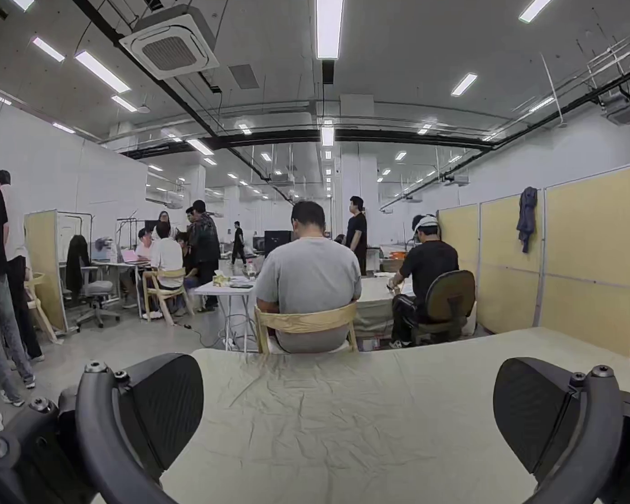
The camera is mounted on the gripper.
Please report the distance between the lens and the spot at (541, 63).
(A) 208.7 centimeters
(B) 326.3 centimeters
B
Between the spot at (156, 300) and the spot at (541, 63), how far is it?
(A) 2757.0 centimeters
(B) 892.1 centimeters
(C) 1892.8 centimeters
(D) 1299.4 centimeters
B
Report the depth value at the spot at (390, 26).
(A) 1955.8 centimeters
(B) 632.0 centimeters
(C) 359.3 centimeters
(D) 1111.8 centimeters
C
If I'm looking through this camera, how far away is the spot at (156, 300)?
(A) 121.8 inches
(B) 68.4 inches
A
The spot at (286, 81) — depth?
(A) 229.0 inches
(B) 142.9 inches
A
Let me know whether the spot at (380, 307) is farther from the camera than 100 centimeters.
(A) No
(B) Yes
B
